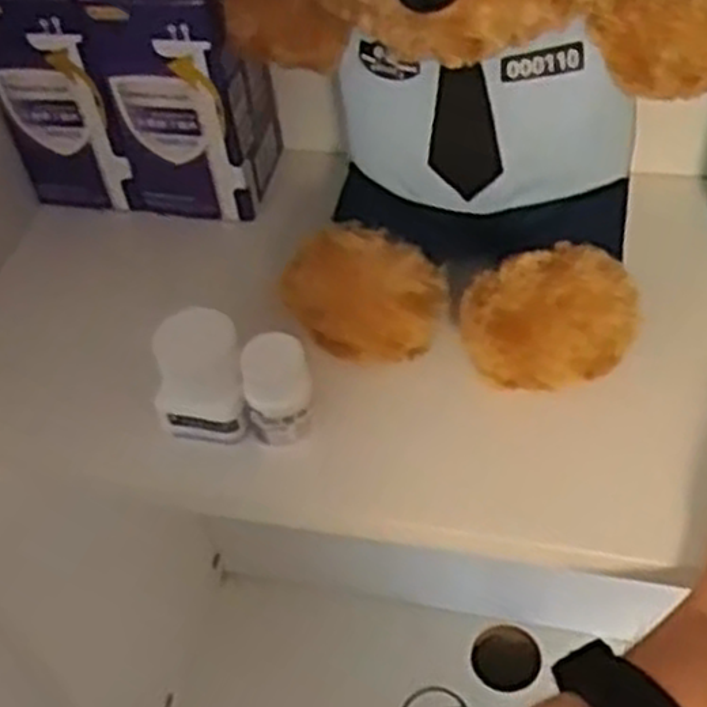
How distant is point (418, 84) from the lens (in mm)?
406

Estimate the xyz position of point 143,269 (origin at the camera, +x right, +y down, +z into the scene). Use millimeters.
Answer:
(-110, -44, 532)

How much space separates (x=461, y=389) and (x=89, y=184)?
0.713 ft

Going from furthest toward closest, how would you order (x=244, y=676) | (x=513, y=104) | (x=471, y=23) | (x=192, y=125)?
(x=244, y=676), (x=192, y=125), (x=513, y=104), (x=471, y=23)

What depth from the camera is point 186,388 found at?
1.364 ft

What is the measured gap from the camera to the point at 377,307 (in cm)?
42.7

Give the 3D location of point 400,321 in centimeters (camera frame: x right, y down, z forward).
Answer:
(2.0, -1.4, 42.9)

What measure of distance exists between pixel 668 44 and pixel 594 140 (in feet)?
0.164

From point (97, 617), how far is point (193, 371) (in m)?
0.333

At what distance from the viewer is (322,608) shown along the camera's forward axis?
3.140 ft

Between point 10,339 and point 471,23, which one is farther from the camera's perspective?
point 10,339

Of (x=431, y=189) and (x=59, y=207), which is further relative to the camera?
(x=59, y=207)

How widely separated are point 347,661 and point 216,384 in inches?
24.48

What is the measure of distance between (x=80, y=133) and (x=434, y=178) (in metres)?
0.181

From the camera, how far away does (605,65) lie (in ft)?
1.321

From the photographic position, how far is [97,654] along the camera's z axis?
27.57 inches

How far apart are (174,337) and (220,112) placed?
0.122 metres

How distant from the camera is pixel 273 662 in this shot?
94.3 cm

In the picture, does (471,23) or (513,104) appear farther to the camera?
(513,104)

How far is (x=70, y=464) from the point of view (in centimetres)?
57.7

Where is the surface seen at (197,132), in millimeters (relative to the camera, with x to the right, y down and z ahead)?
(-74, -105, 481)

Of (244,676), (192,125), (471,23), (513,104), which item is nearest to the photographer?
(471,23)

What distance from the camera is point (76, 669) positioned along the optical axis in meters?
0.686
